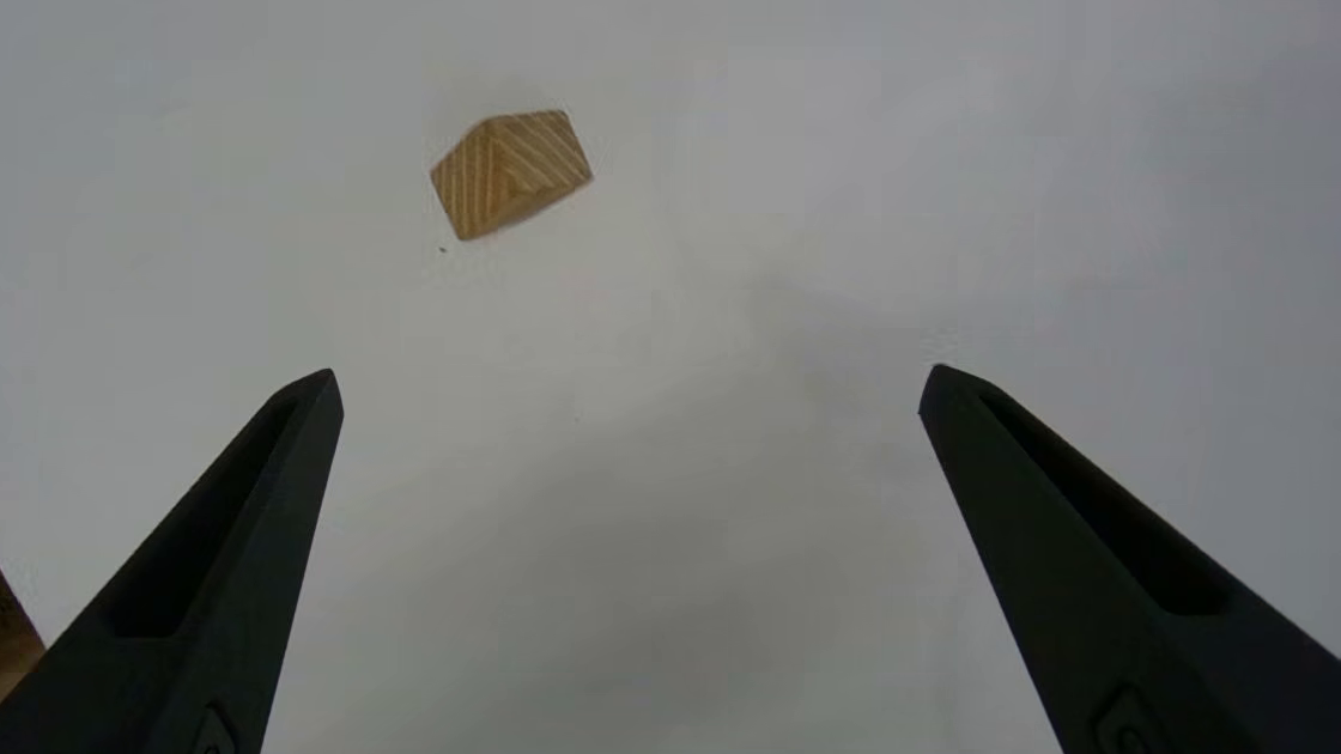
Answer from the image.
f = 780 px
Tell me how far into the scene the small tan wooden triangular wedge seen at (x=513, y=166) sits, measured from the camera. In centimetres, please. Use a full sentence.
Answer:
In this image, the depth of the small tan wooden triangular wedge seen at (x=513, y=166) is roughly 22.6 cm.
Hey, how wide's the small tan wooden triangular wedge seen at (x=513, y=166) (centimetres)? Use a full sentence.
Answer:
The real-world width of the small tan wooden triangular wedge seen at (x=513, y=166) is close to 3.0 cm.
